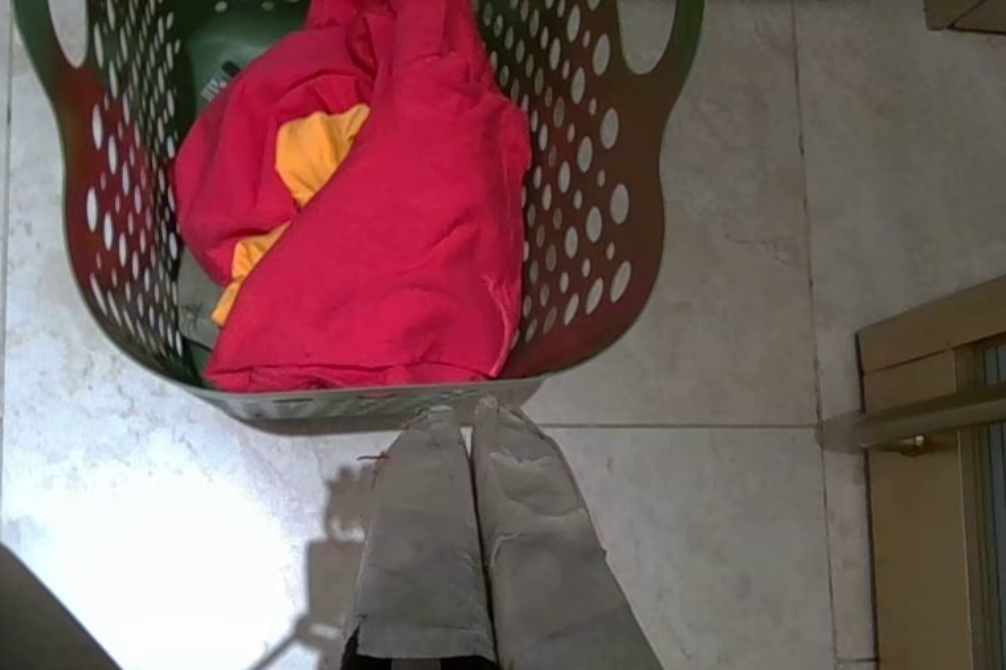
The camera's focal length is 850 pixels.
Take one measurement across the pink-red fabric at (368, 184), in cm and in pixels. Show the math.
Actual size ~ 24.7 cm
Edges: (176, 194), (522, 177)
Size in the image = sqrt((522 - 176)**2 + (194 - 177)**2) = 346 px
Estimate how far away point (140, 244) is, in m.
0.51
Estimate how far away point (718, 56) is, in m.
0.79
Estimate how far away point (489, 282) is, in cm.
56.1
